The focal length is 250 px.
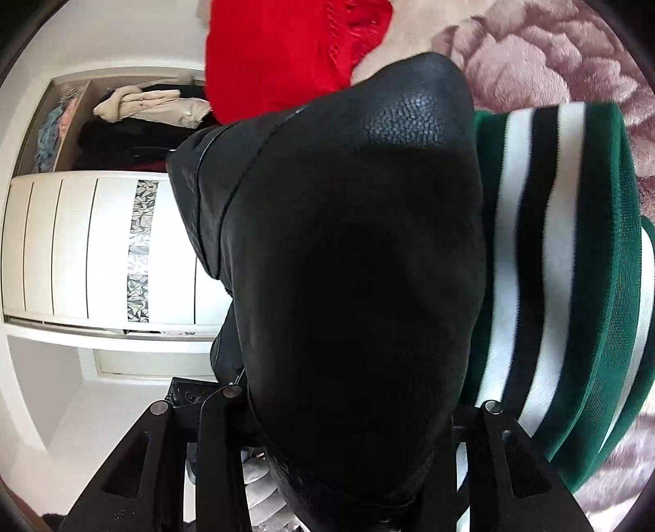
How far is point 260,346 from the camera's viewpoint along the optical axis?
6.8cm

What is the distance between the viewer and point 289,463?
0.198 ft

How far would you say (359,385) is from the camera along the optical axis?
56 millimetres

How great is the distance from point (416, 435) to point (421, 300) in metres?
0.034

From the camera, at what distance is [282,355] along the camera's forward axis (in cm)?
6.3

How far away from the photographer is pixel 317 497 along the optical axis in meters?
0.056

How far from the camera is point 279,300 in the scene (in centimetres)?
6.3

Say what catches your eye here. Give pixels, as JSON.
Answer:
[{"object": "white wardrobe", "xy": [82, 246]}]

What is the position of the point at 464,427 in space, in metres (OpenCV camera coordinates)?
(0.047, 0.049, 0.068)

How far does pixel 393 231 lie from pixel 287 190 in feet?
0.093

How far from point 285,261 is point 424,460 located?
0.062m

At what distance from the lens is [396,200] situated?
0.055 meters

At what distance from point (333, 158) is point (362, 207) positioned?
0.015 meters

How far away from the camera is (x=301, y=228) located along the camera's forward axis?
0.197 feet

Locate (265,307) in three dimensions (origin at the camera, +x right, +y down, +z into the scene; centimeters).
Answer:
(-1.5, 0.6, 6.5)
